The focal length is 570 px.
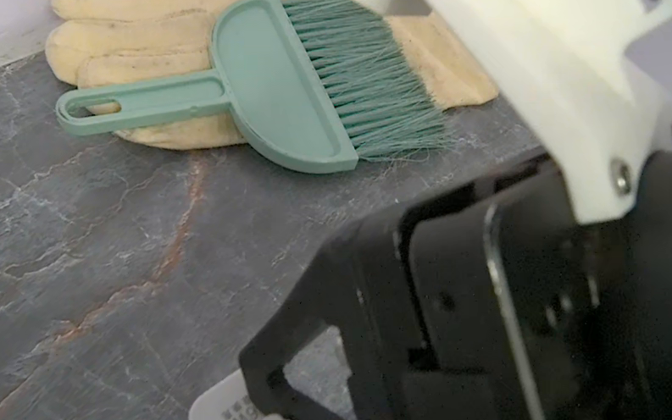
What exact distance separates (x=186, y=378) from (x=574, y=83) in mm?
203

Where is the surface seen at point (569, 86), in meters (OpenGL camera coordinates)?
(0.034, 0.017, -0.081)

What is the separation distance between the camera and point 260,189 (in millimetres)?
297

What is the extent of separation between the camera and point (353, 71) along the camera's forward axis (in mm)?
349

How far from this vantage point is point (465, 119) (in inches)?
13.67

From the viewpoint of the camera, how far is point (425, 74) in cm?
35.9

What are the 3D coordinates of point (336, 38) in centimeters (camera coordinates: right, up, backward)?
(0.1, 10.0, -35.5)

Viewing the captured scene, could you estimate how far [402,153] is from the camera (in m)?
0.324

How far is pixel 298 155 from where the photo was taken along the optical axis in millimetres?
298

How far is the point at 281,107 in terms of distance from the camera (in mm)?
316

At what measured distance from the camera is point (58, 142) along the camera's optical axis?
0.968 feet

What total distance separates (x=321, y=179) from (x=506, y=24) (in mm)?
228

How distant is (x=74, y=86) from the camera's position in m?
0.316

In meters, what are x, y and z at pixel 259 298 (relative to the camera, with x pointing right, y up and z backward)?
(-0.034, -0.038, -0.263)
